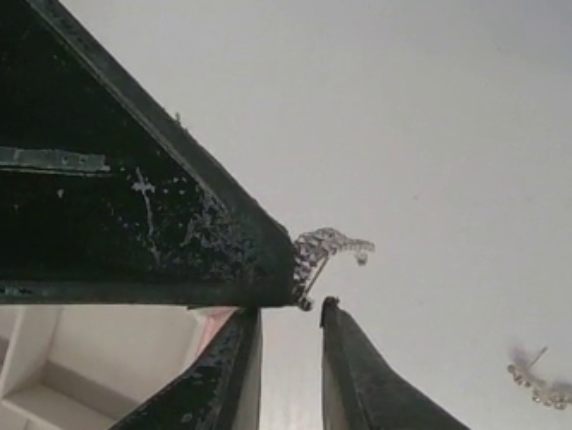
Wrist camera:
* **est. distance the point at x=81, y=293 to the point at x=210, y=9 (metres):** 0.199
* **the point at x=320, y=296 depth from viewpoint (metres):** 0.285
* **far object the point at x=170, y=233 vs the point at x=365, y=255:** point at x=365, y=255
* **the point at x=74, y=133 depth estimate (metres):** 0.122
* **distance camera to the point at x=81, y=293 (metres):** 0.123
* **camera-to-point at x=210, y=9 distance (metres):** 0.298
